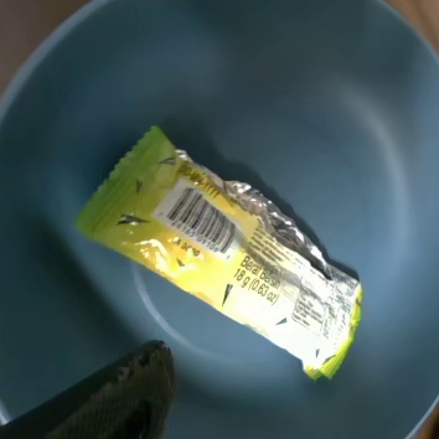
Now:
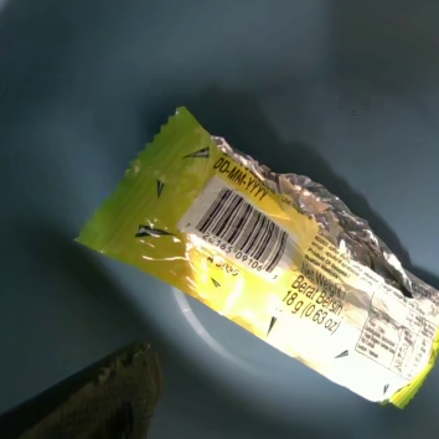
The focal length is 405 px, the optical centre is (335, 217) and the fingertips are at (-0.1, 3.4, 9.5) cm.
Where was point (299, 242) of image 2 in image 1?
[244, 232]
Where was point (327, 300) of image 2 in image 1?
[268, 276]
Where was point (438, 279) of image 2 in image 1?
[350, 269]
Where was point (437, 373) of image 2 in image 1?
[356, 347]
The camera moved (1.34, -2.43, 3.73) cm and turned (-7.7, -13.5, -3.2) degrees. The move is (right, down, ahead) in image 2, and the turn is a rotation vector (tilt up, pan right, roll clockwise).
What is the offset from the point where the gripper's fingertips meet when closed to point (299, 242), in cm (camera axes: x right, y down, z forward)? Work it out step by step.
Same point in image 1: (244, 232)
Lens distortion: small
Without the rotation = (244, 232) rotated by (7.7, 13.5, 3.2) degrees = (342, 175)
Shift in y = 175 − 242 = -67 px
Pixels from centre = 175 − 217 = -42 px
Depth = (focal length × move down − pixels from centre × move ahead) / shift = (405 × (-2.43) − (-42) × 3.73) / (-67) = (-984.15 − (-156.66)) / (-67) = -827.49 / (-67) = 12.4 cm
Right of the camera = (x − centre x) × depth / focal length = (299 − 335) × 12.4 / 405 = -1.1 cm
Down from the camera = (y − centre y) × depth / focal length = (242 − 217) × 12.4 / 405 = 0.8 cm
From the fingertips = (right, down, depth) − fingertips = (-1.1, 0.8, 12.4) − (-0.1, 3.4, 9.5) = (-1.0, -2.6, 2.9) cm
Would closing now pinch that exact spot? no
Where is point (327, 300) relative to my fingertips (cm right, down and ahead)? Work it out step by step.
Same point in image 1: (268, 276)
Lens distortion: small
Without the rotation = (268, 276) rotated by (7.7, 13.5, 3.2) degrees = (363, 219)
Shift in y = 219 − 300 = -81 px
Pixels from centre = 219 − 217 = 2 px
Depth = (focal length × move down − pixels from centre × move ahead) / shift = (405 × (-2.43) − 2 × 3.73) / (-81) = (-984.15 − 7.46) / (-81) = -991.61 / (-81) = 12.2 cm
Right of the camera = (x − centre x) × depth / focal length = (327 − 335) × 12.2 / 405 = -0.2 cm
Down from the camera = (y − centre y) × depth / focal length = (300 − 217) × 12.2 / 405 = 2.5 cm
From the fingertips = (right, down, depth) − fingertips = (-0.2, 2.5, 12.2) − (-0.1, 3.4, 9.5) = (-0.1, -0.9, 2.7) cm
Would closing now pinch that exact spot? no
